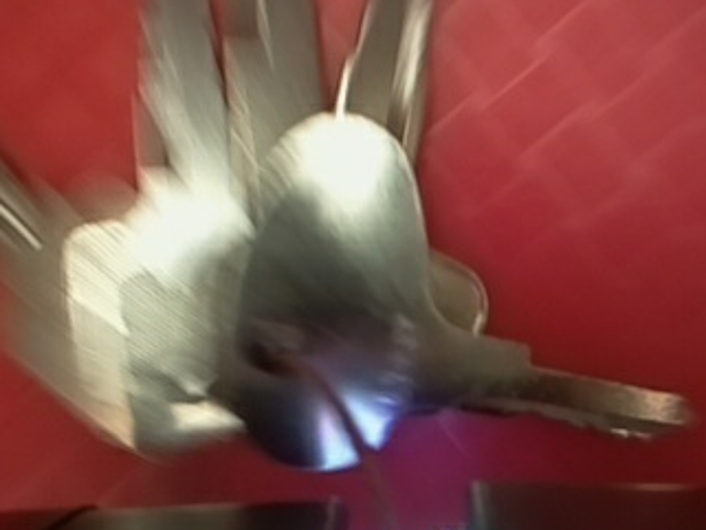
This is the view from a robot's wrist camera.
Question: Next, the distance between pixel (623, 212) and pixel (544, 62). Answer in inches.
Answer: Just about 0.9 inches.

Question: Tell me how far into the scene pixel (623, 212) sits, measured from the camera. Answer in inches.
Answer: It's 3.7 inches away.

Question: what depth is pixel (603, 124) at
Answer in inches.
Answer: Approximately 3.6 inches.

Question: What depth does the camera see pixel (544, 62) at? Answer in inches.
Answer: About 3.6 inches from the camera.

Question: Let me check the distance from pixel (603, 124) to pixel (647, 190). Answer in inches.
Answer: Looks like 0.4 inches.

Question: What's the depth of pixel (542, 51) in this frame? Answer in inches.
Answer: Maybe 3.6 inches.

